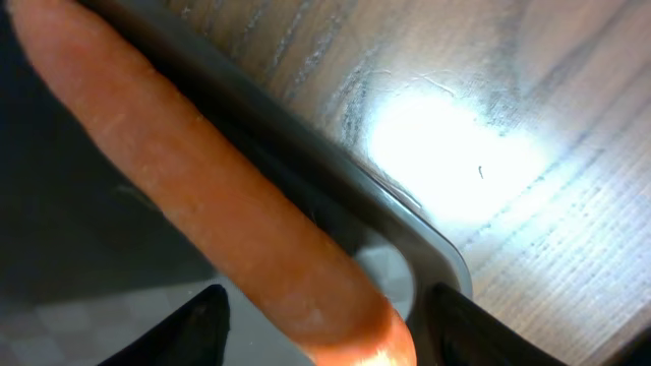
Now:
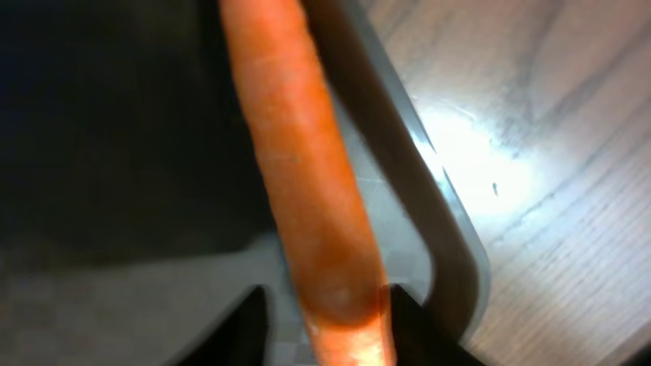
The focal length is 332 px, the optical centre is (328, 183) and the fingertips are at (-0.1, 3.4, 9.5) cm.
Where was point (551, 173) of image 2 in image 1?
[540, 154]
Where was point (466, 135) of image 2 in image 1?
[448, 114]
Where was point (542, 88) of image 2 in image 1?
[529, 59]
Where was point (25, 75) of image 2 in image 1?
out of view
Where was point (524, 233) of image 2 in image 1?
[513, 219]
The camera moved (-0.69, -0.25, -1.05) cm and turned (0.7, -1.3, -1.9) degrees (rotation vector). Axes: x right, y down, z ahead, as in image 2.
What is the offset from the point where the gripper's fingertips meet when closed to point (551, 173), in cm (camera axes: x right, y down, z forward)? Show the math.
In image 1: (540, 154)
Lens distortion: small
Corrected for the turn = (540, 154) rotated by (-0.7, 1.3, 1.9) degrees = (551, 165)
Disparity in y = 165 − 173 = -8 px, too small to triangulate
Estimated depth ≈ 11.7 cm
Right of the camera = (x − centre x) × depth / focal length = (551 − 328) × 11.7 / 332 = 7.9 cm
Down from the camera = (y − centre y) × depth / focal length = (173 − 183) × 11.7 / 332 = -0.4 cm
From the fingertips = (right, down, depth) − fingertips = (7.9, -0.4, 11.7) − (-0.1, 3.4, 9.5) = (8.0, -3.8, 2.2) cm
Between the fingers? no
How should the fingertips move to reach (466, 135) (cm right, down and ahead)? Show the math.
In image 1: (448, 114)
Lens distortion: small
Corrected for the turn = (448, 114) rotated by (-0.7, 1.3, 1.9) degrees = (458, 122)
Disparity in y = 122 − 135 = -13 px
Pixels from centre = 122 − 183 = -61 px
Depth = (focal length × move down − pixels from centre × move ahead) / disparity = (332 × (-0.25) − (-61) × (-1.05)) / (-13) = (-83 − 64.05) / (-13) = -147.05 / (-13) = 11.3 cm
Right of the camera = (x − centre x) × depth / focal length = (466 − 328) × 11.3 / 332 = 4.7 cm
Down from the camera = (y − centre y) × depth / focal length = (135 − 183) × 11.3 / 332 = -1.6 cm
From the fingertips = (right, down, depth) − fingertips = (4.7, -1.6, 11.3) − (-0.1, 3.4, 9.5) = (4.8, -5.0, 1.8) cm
Between the fingers? no
